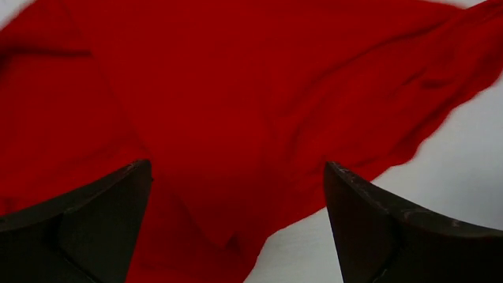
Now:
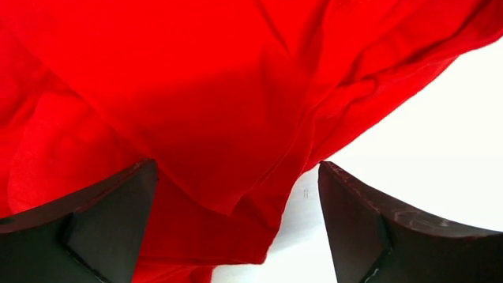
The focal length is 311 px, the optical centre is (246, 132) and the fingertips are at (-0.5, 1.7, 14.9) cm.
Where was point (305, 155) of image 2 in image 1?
[281, 215]
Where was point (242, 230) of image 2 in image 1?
[228, 262]
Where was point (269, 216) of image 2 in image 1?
[249, 255]
